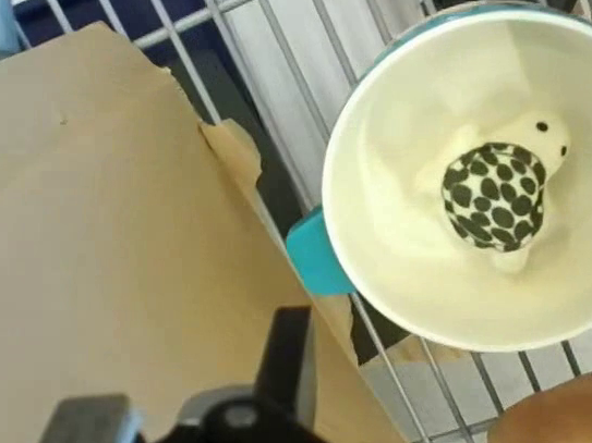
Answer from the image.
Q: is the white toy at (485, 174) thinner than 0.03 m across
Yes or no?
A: no
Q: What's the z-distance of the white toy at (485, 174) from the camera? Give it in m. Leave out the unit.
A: 0.323
